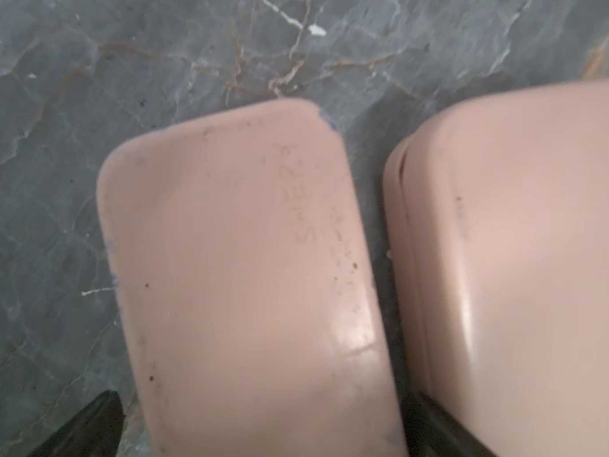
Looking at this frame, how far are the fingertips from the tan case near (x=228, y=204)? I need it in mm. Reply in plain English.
Straight-line range from the fingertips to the tan case near (x=228, y=204): 60 millimetres.

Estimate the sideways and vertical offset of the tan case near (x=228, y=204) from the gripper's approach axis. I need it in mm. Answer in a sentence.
The sideways and vertical offset from the gripper's axis to the tan case near (x=228, y=204) is 9 millimetres to the left and 59 millimetres up.

